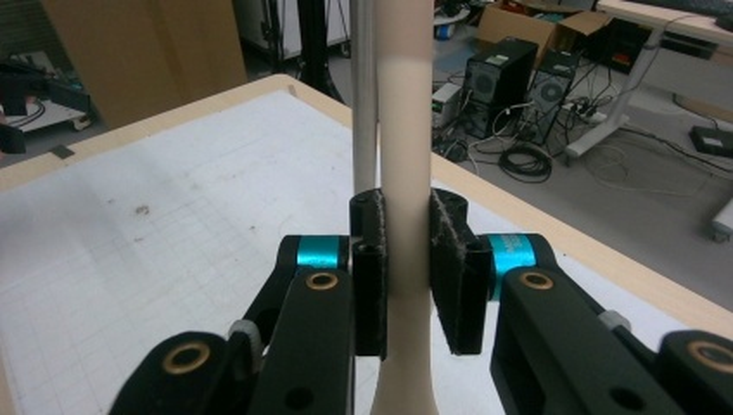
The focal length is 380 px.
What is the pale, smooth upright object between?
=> It is between the two black jaws of your gripper.
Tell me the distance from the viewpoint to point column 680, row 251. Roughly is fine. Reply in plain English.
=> Along the camera's viewing axis, point column 680, row 251 is 1.3 m out.
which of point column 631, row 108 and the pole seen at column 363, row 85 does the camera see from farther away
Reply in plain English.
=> Of point column 631, row 108 and the pole seen at column 363, row 85, the more distant from the viewpoint is point column 631, row 108.
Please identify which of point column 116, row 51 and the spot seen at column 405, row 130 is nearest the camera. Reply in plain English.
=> The nearer to the camera, of point column 116, row 51 and the spot seen at column 405, row 130, is the spot seen at column 405, row 130.
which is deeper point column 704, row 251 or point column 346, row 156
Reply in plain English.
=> Seen from the camera, of point column 704, row 251 and point column 346, row 156 the further one is point column 704, row 251.
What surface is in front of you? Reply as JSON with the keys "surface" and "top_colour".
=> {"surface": "table", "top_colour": "white"}
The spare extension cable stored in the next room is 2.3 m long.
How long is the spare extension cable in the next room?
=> 2.3 m
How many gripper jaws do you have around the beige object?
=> Two jaws
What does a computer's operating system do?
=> It manages the computer's hardware and lets other programs run on it.
